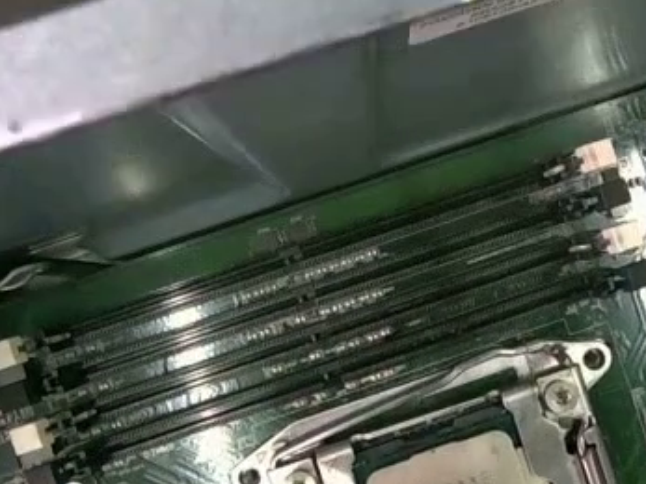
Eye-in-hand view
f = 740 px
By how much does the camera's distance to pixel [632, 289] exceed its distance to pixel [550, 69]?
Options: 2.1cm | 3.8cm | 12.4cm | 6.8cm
3.8cm
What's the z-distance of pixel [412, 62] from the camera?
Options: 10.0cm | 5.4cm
10.0cm
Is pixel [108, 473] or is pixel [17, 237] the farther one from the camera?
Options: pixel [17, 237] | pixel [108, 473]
pixel [108, 473]
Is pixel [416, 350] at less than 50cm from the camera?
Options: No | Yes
Yes
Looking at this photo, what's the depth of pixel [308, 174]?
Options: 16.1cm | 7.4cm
16.1cm
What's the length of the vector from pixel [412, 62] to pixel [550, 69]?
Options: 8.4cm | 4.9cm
4.9cm
